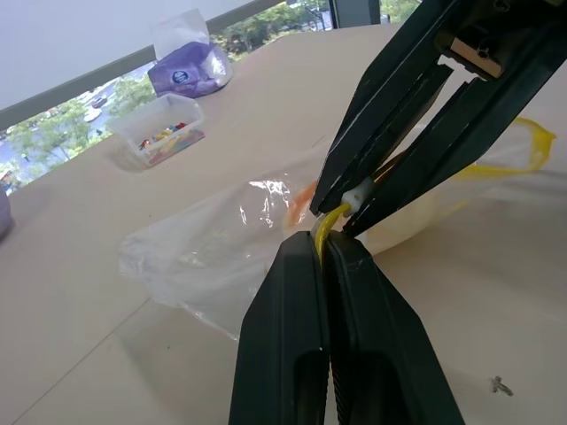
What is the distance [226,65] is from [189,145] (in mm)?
265

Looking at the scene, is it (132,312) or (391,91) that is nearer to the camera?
(391,91)

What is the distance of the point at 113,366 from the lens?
21.9 cm

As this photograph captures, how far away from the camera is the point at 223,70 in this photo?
0.636 meters

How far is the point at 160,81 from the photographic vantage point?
0.636 m

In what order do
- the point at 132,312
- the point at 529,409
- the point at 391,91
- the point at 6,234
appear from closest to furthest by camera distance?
the point at 391,91
the point at 529,409
the point at 132,312
the point at 6,234

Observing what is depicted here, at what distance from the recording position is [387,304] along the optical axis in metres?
0.066

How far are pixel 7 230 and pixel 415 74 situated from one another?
494 millimetres

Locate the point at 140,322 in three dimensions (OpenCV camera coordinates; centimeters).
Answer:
(-9.8, 7.6, 23.8)

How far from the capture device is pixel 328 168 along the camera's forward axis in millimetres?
102

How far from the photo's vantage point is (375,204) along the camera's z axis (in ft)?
0.327

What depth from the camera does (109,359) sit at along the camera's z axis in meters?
0.225

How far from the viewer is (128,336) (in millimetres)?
233

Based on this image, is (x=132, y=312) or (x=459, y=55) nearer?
(x=459, y=55)

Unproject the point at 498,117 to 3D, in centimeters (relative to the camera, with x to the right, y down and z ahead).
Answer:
(6.1, -2.7, 9.8)

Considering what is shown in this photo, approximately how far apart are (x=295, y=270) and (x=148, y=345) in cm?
18.7

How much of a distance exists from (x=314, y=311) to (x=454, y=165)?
62 millimetres

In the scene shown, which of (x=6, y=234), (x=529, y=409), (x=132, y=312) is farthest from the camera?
(x=6, y=234)

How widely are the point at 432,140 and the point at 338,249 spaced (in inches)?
1.72

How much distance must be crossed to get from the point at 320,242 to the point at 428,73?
0.183 ft

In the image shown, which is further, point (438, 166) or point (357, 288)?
point (438, 166)

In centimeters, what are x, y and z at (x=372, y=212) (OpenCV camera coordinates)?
(2.5, 0.0, 10.0)

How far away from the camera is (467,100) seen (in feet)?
0.320
